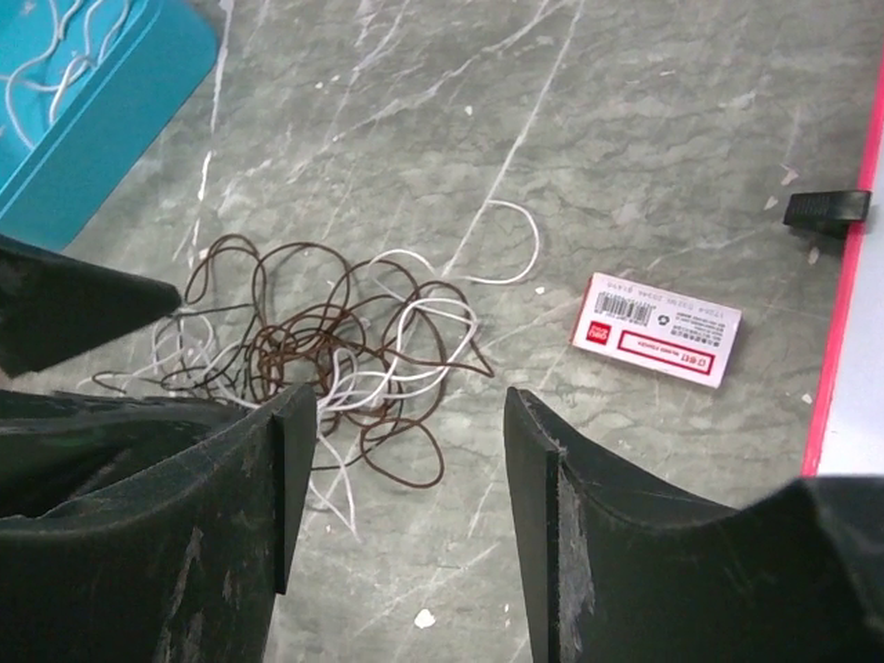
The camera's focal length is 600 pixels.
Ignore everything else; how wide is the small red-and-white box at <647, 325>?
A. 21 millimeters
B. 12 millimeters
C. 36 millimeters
C
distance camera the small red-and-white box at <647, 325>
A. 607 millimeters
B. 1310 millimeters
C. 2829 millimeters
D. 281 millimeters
D
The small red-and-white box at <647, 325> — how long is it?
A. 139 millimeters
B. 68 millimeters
B
